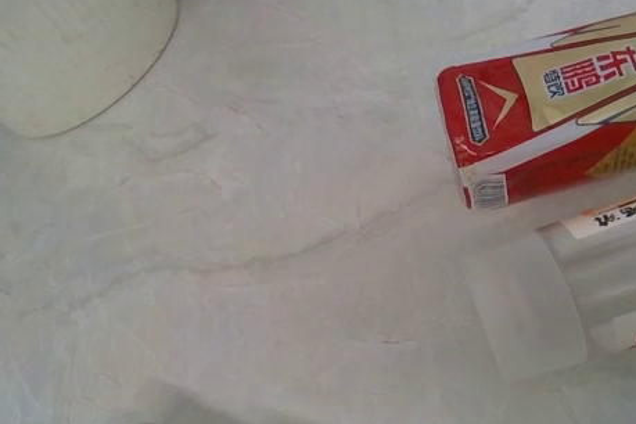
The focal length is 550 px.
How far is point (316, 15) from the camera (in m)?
0.443
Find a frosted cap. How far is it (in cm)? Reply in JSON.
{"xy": [530, 306], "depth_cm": 20.8}
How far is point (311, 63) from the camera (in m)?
0.416
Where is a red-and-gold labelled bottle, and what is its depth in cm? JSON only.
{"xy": [588, 96], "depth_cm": 23.1}
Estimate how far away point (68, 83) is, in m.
0.466
